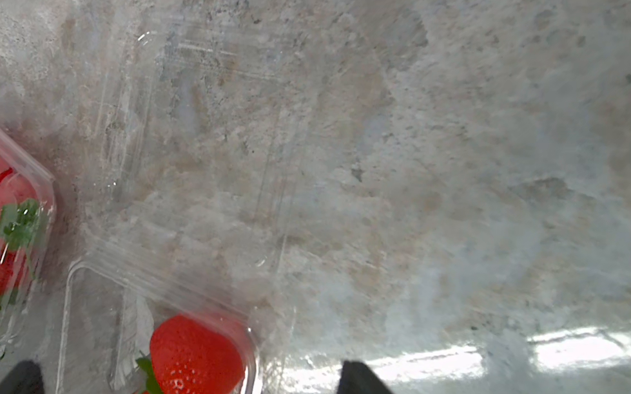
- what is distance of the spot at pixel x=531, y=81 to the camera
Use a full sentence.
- The spot at pixel x=531, y=81 sits 165 mm from the camera.
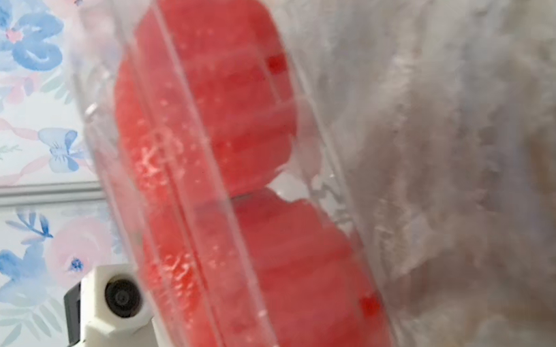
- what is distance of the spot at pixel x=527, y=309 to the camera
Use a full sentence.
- The spot at pixel x=527, y=309 sits 96 mm from the camera.
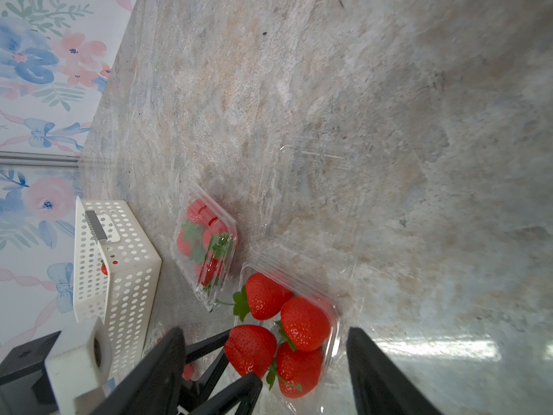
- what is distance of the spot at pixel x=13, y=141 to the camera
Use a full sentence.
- The spot at pixel x=13, y=141 sits 642 mm from the camera.
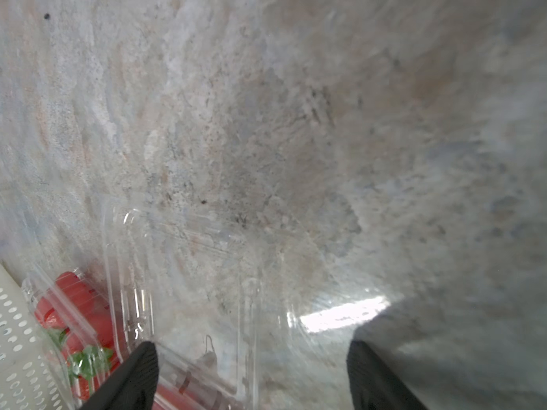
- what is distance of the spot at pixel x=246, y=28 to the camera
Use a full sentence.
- The spot at pixel x=246, y=28 sits 84 mm from the camera.
